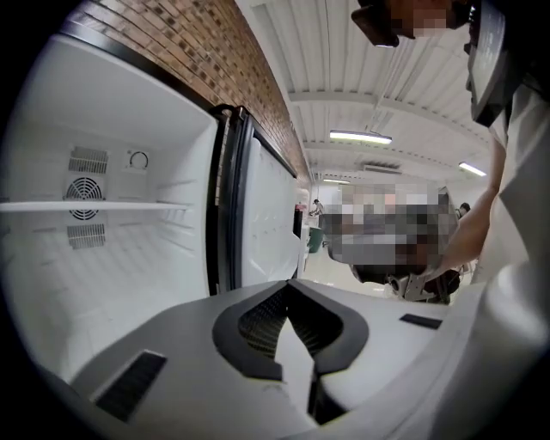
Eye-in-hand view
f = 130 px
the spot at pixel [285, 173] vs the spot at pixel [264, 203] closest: spot at pixel [264, 203]
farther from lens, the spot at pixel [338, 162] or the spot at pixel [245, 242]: spot at pixel [338, 162]
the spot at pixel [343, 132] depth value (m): 1.9
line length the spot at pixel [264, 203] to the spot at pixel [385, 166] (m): 4.7
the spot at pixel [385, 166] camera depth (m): 3.3
